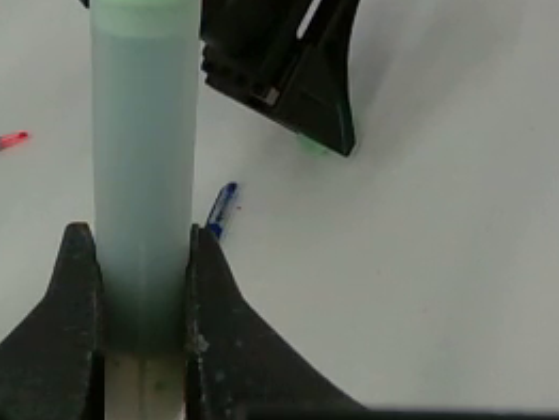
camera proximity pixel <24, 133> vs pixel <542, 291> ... Pixel <542, 291>
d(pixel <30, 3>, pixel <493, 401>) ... 0.620 m
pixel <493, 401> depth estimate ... 0.447 m
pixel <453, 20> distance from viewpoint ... 0.625 m
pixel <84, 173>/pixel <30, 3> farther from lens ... Pixel <30, 3>
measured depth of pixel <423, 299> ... 0.493 m
